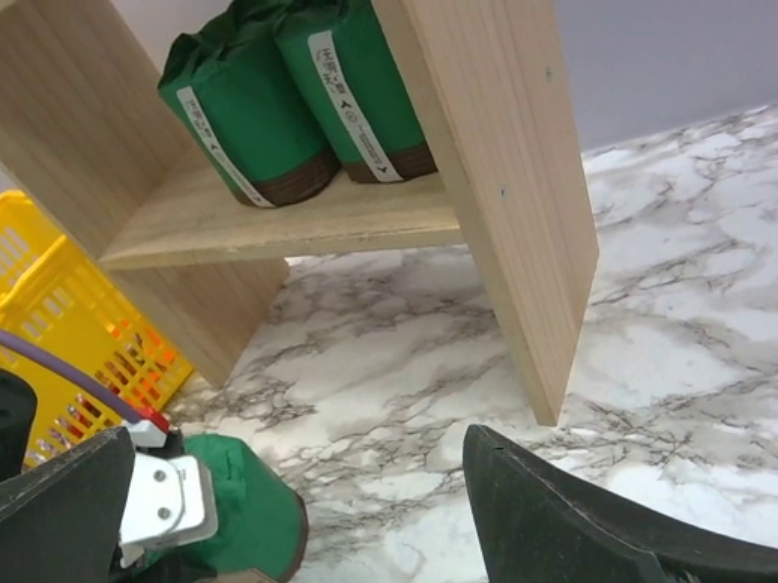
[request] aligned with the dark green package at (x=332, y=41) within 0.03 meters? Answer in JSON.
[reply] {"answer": true}
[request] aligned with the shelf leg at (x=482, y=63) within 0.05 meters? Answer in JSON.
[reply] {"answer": false}
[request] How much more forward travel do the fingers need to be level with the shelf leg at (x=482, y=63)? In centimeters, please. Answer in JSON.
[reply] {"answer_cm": 24.5}
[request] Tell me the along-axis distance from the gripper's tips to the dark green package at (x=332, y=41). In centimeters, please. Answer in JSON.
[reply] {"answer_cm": 27.1}
